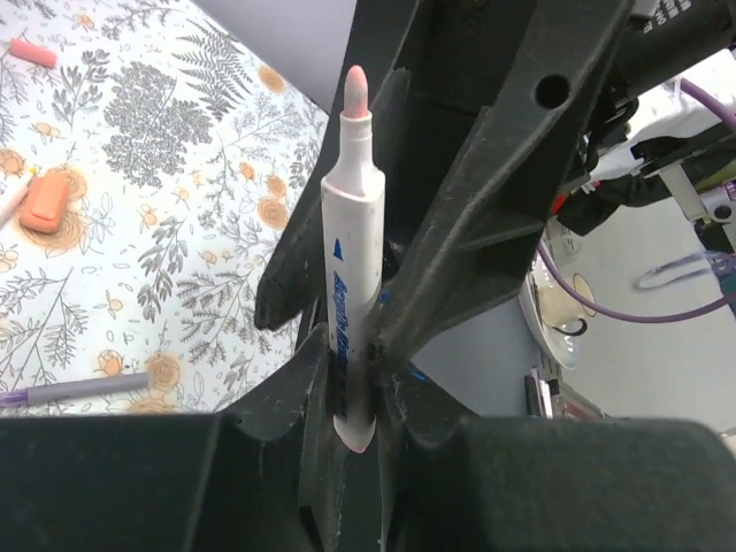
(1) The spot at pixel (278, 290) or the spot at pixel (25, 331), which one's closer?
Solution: spot at pixel (278, 290)
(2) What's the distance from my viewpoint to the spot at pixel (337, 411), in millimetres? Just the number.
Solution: 119
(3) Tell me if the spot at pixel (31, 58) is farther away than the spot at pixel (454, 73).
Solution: Yes.
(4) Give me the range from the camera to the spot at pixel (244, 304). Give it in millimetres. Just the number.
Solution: 436
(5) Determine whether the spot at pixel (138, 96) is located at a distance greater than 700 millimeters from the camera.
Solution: No.
